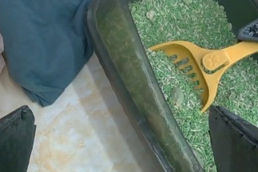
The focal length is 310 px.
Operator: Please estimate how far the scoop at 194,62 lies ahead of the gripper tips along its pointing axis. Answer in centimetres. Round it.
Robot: Measured along the approach axis, the fingertips are short of the scoop at 194,62 by 17 centimetres.
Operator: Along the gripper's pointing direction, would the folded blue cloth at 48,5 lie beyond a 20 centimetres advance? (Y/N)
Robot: Y.
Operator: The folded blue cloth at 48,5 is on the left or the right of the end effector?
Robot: From the hand's current position, the folded blue cloth at 48,5 is to the left.
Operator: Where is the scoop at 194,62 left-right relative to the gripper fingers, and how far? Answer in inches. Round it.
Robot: The side offset from the fingertips to the scoop at 194,62 works out to 3 inches right.
